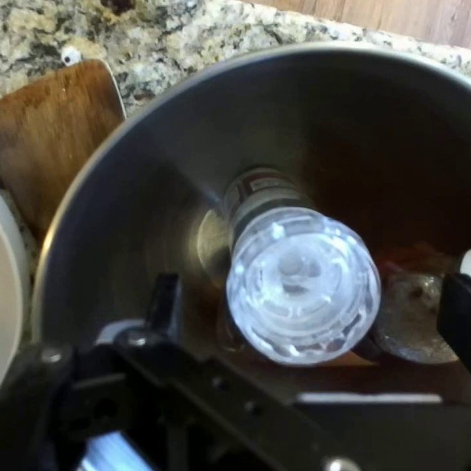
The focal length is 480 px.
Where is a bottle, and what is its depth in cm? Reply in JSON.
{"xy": [303, 285], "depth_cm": 17.3}
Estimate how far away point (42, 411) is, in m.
0.09
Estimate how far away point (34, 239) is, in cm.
27.2
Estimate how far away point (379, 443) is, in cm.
8.5
